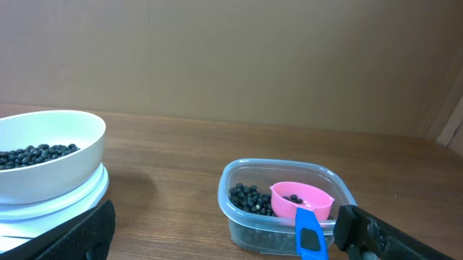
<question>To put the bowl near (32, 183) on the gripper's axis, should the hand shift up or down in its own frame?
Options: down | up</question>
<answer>down</answer>
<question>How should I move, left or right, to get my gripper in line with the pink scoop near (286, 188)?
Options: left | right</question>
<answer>right</answer>
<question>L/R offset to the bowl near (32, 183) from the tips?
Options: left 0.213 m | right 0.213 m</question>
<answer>left 0.213 m</answer>
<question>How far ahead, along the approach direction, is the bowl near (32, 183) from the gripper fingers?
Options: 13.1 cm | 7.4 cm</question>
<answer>13.1 cm</answer>
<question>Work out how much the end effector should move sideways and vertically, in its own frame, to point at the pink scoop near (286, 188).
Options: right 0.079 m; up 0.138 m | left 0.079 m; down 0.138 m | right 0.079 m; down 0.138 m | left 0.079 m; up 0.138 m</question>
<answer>right 0.079 m; down 0.138 m</answer>
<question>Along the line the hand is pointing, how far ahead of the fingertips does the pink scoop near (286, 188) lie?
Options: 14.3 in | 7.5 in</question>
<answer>7.5 in</answer>
